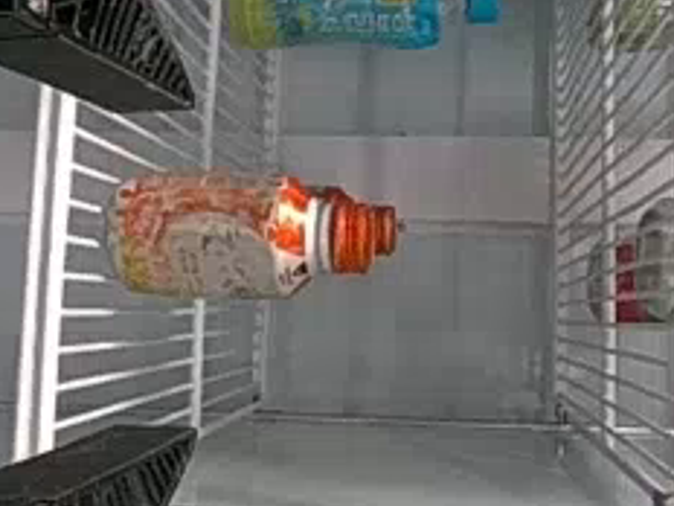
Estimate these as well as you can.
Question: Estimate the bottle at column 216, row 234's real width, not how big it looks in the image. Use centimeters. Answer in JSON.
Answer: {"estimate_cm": 6.1}

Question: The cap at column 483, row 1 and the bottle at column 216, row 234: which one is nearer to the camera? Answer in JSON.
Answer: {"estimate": "bottle"}

